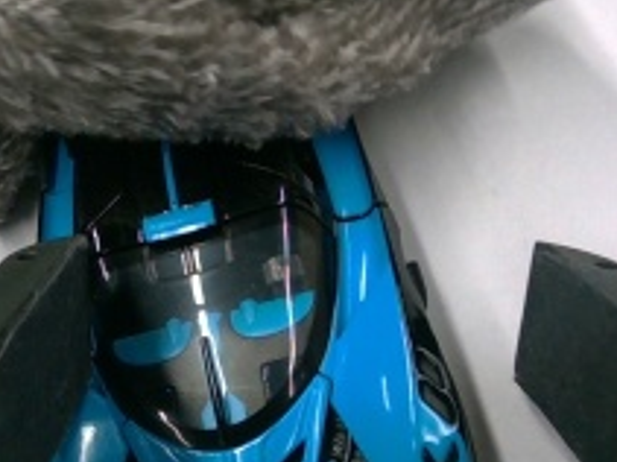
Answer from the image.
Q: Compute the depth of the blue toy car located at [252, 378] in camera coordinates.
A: 9.3 centimetres
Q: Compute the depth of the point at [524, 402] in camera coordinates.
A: 10.9 centimetres
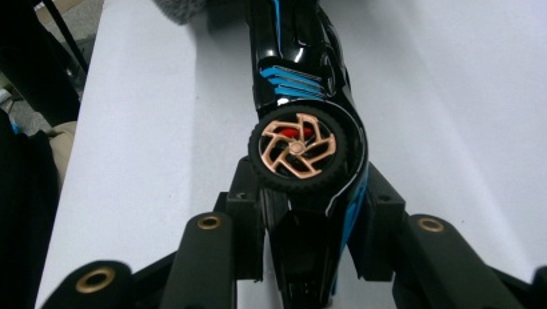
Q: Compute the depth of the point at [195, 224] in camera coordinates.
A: 6.7 centimetres
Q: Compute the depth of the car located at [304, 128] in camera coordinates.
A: 7.9 centimetres
